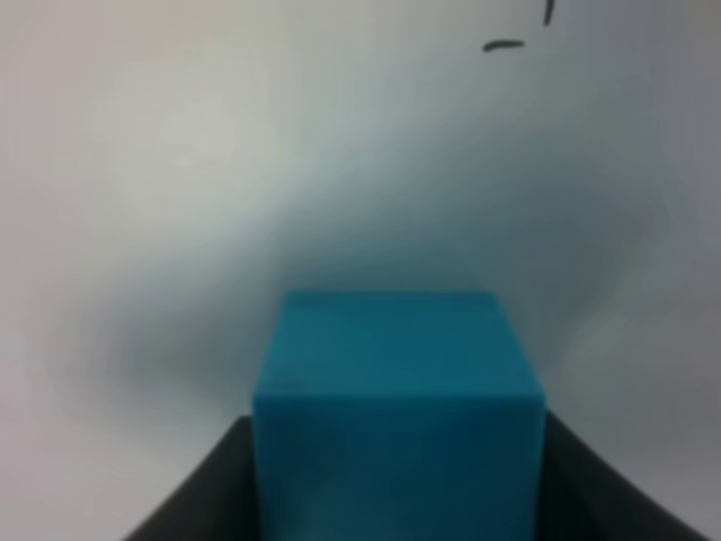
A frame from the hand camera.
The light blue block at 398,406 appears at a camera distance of 4.0 inches.
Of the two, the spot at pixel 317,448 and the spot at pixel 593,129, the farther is the spot at pixel 593,129.
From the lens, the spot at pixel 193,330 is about 5.3 inches away.
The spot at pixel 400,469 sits 4.1 inches from the camera.
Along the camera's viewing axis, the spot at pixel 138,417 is 5.5 inches out.
